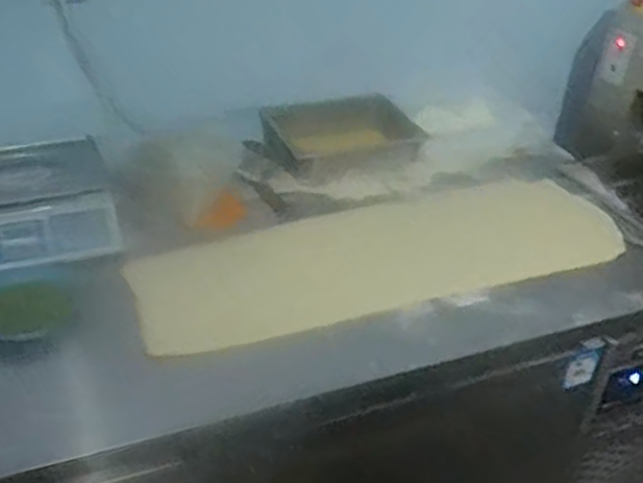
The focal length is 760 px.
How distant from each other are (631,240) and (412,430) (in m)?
0.61

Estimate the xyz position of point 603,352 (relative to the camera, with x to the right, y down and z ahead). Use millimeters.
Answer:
(532, 209, 1473)

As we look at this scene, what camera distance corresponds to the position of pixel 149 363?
127.4 centimetres

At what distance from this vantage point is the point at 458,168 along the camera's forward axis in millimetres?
1752

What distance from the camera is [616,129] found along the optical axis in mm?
1840

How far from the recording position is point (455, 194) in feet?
5.58

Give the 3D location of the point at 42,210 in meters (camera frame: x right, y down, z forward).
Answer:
(-0.534, -0.060, 1.434)

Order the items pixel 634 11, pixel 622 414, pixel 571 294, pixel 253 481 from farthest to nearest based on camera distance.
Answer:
pixel 634 11 → pixel 622 414 → pixel 571 294 → pixel 253 481

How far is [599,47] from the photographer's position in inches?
73.80

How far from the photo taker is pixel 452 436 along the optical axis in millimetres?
1449

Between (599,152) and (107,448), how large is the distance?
4.394 ft

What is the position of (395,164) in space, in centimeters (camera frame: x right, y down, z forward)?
(16.5, -17.3, 171.6)

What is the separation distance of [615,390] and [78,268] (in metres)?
1.08

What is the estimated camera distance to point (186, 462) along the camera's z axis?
1175 millimetres

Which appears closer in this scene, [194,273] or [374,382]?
[374,382]

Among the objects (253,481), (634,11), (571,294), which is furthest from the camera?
(634,11)

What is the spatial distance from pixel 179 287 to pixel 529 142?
994 millimetres

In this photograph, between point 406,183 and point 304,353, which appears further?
point 406,183

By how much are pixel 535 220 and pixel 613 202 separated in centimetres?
26.1

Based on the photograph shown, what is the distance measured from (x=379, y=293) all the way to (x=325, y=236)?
6.65 inches

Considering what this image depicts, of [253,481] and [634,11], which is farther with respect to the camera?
[634,11]

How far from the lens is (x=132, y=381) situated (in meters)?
1.25

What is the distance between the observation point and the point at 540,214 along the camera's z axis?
5.355 ft
